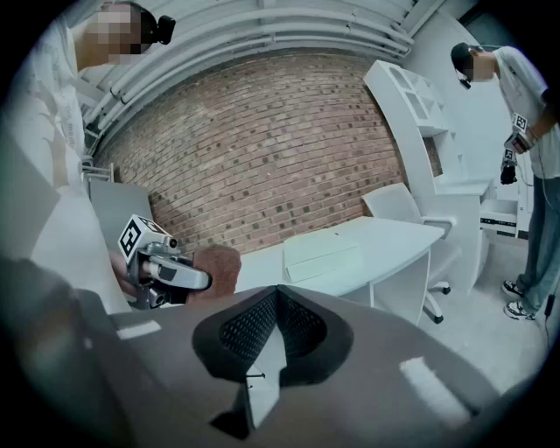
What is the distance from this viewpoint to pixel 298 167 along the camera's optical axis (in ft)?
2.896

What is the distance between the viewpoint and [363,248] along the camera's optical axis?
45.7 cm

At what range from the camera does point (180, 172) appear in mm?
869

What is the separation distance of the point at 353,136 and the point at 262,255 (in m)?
1.122

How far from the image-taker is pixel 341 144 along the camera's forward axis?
868mm

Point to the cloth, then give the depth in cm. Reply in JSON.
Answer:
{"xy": [217, 267], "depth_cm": 18.3}

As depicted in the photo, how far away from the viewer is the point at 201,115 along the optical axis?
818 mm

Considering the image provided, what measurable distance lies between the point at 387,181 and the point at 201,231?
1539mm

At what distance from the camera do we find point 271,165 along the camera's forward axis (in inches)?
34.61

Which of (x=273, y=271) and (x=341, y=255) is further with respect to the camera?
(x=273, y=271)

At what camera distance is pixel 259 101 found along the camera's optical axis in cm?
81.7

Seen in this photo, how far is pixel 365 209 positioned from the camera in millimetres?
921

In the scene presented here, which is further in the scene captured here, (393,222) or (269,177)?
(269,177)

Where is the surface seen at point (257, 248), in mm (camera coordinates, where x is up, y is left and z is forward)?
(-191, 159, 935)

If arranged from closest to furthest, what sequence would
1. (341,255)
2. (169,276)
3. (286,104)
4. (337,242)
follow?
(169,276) < (341,255) < (337,242) < (286,104)

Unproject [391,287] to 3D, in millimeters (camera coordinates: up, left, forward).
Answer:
(-237, -407, 369)

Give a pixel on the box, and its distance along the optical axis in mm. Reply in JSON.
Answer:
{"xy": [324, 255], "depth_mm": 389}

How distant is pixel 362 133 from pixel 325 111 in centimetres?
34.7

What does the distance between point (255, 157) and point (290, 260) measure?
76.1 cm
